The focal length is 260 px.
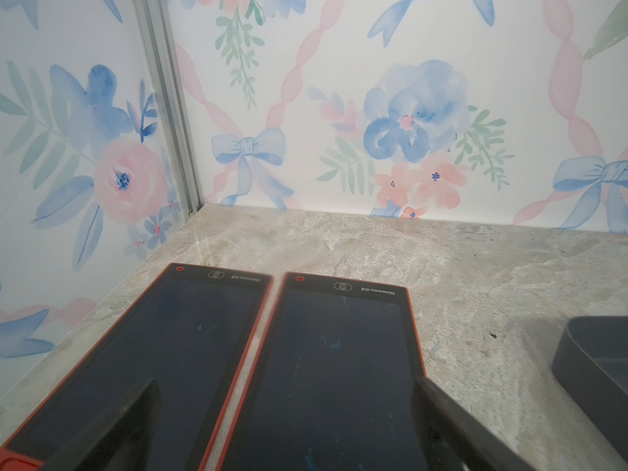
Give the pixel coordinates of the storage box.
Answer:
(615, 367)

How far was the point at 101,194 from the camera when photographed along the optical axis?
33.0 centimetres

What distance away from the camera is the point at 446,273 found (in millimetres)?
345

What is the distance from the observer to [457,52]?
15.55 inches

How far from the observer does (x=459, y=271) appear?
0.35 metres

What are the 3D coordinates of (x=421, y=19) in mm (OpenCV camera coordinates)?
(144, -277, 383)

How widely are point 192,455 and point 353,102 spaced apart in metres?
0.45

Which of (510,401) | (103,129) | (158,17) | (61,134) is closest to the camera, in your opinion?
(510,401)

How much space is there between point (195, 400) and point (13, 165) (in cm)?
28.2

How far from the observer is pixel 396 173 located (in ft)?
1.56

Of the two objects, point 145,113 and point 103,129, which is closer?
point 103,129

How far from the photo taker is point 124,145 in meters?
0.36

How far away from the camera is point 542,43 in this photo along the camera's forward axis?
0.38 m

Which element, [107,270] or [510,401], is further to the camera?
[107,270]

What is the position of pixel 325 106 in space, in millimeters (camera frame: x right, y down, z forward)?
(16, -198, 440)

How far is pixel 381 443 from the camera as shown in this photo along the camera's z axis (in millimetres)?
182

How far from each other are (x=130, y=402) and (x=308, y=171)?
1.466ft

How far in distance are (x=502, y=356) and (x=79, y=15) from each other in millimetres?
568
